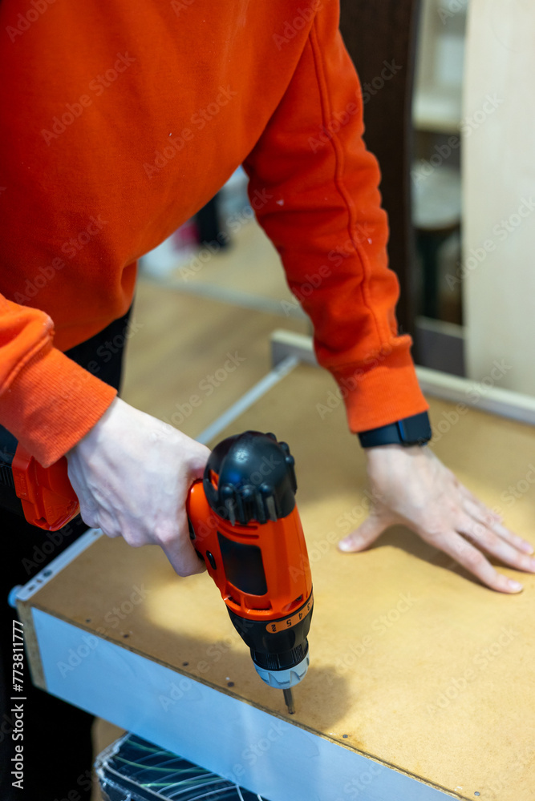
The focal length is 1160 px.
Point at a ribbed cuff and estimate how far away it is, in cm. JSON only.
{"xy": [381, 391], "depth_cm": 130.0}
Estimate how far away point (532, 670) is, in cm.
117.8
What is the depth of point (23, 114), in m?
1.032
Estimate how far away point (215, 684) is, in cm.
118.2
